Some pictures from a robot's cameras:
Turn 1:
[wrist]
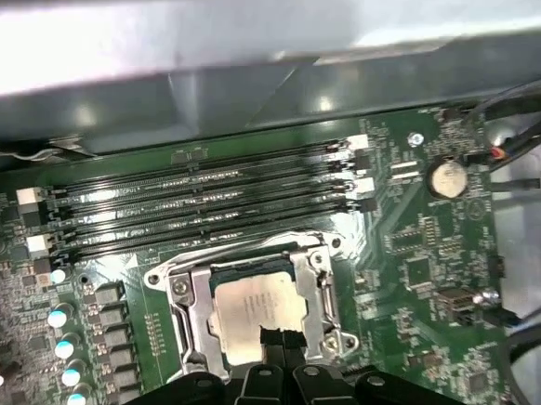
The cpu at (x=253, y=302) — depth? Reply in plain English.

The camera is separated from the cpu at (x=253, y=302) by 0.181 m.

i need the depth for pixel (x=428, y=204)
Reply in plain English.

Measured from the camera, pixel (x=428, y=204) is 0.205 m away.

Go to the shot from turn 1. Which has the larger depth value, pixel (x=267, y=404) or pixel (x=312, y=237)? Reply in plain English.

Between pixel (x=267, y=404) and pixel (x=312, y=237), the one lying at greater depth is pixel (x=312, y=237).

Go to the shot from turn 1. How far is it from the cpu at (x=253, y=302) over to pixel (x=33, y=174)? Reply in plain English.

Straight-line distance, the cpu at (x=253, y=302) to pixel (x=33, y=174): 0.120 m.

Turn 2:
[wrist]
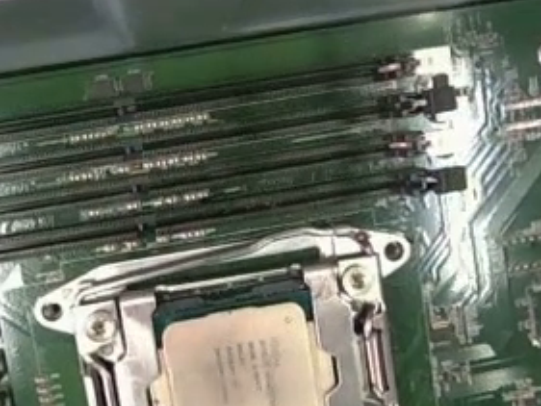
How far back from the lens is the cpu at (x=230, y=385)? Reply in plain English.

The z-distance from the camera to the cpu at (x=230, y=385) is 0.204 m.

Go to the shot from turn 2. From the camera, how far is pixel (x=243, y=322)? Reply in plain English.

The range from the camera to pixel (x=243, y=322) is 0.203 m.

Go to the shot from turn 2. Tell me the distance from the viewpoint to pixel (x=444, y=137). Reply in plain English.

Pixel (x=444, y=137) has a depth from the camera of 0.196 m.

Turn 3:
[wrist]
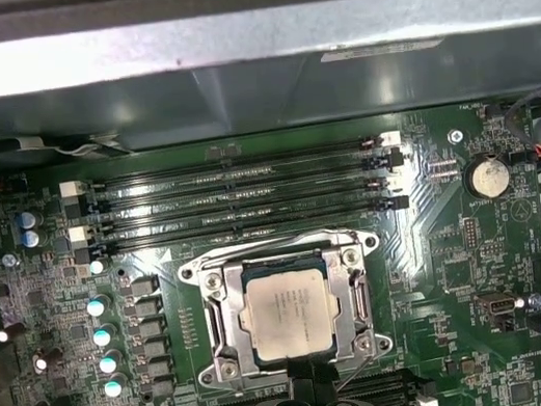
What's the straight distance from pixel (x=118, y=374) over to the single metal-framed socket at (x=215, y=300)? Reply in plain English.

The real-world distance between pixel (x=118, y=374) and the single metal-framed socket at (x=215, y=300) is approximately 0.062 m.

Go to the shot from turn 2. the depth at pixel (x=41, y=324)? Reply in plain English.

Relative to the camera, pixel (x=41, y=324) sits at a depth of 0.203 m.

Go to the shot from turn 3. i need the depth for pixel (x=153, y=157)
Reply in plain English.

The estimated depth of pixel (x=153, y=157) from the camera is 0.204 m.

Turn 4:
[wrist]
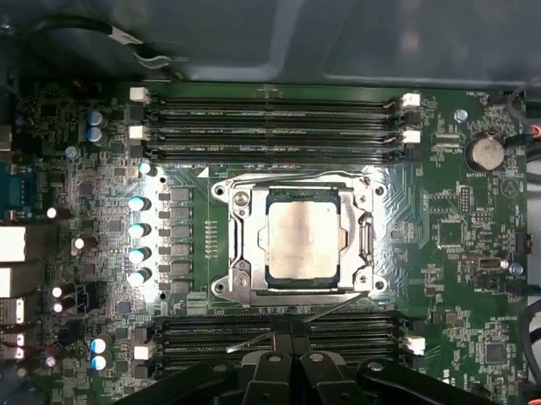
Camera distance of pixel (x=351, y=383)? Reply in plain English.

The depth of pixel (x=351, y=383) is 0.096 m.

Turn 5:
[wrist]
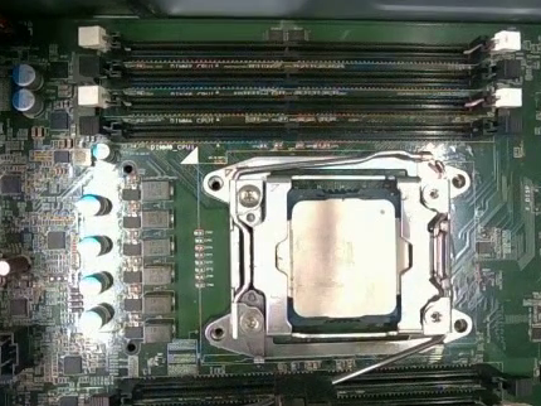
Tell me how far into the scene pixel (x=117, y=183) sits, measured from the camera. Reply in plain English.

Looking through the camera, pixel (x=117, y=183) is about 0.187 m away.

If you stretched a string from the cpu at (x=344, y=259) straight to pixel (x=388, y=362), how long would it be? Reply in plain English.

The 3D distance between the cpu at (x=344, y=259) and pixel (x=388, y=362) comes to 0.045 m.

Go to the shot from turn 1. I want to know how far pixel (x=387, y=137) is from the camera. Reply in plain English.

Pixel (x=387, y=137) appears at a camera distance of 0.198 m.

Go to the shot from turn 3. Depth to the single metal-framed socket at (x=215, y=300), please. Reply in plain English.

The single metal-framed socket at (x=215, y=300) sits 0.206 m from the camera.

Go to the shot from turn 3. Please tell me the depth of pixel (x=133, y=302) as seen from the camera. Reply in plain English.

The scene depth at pixel (x=133, y=302) is 0.207 m.

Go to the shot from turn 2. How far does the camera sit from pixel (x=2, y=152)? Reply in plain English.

The scene depth at pixel (x=2, y=152) is 0.196 m.

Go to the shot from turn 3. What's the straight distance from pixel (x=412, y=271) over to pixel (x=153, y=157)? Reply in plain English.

The real-world distance between pixel (x=412, y=271) and pixel (x=153, y=157) is approximately 0.145 m.

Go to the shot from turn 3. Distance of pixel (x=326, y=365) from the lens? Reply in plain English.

The camera sees pixel (x=326, y=365) at a depth of 0.152 m.

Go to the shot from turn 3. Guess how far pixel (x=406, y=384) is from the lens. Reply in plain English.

Pixel (x=406, y=384) appears at a camera distance of 0.209 m.

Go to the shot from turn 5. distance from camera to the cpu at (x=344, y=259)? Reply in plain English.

The cpu at (x=344, y=259) sits 0.184 m from the camera.

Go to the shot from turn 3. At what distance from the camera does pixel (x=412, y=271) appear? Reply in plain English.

The distance between the lens and pixel (x=412, y=271) is 0.214 m.

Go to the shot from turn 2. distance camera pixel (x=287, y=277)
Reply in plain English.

Looking through the camera, pixel (x=287, y=277) is about 0.207 m away.

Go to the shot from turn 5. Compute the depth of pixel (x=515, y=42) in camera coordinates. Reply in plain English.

The range from the camera to pixel (x=515, y=42) is 0.179 m.

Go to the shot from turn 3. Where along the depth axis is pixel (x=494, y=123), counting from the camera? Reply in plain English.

The distance between the lens and pixel (x=494, y=123) is 0.213 m.

